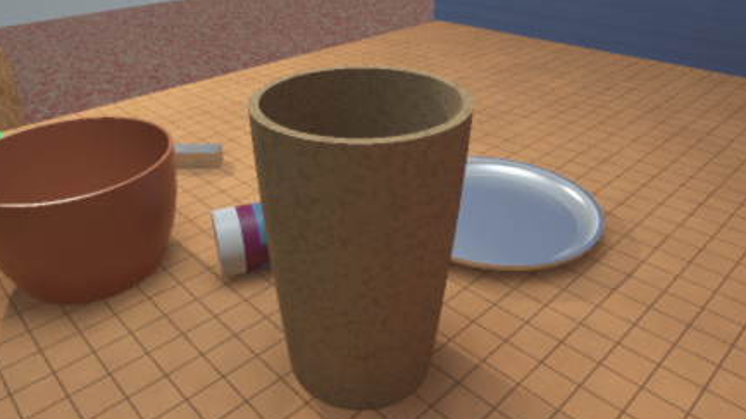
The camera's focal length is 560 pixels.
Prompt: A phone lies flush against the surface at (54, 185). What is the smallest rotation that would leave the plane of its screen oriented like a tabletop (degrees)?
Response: approximately 77 degrees

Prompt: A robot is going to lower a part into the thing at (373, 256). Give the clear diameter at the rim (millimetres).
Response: approximately 88 millimetres

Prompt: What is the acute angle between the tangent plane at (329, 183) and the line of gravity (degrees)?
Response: approximately 1 degree

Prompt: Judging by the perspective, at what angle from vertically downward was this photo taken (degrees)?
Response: approximately 59 degrees

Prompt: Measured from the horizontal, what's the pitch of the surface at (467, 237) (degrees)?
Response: approximately 0 degrees

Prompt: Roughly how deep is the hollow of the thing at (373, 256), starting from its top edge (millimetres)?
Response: approximately 142 millimetres

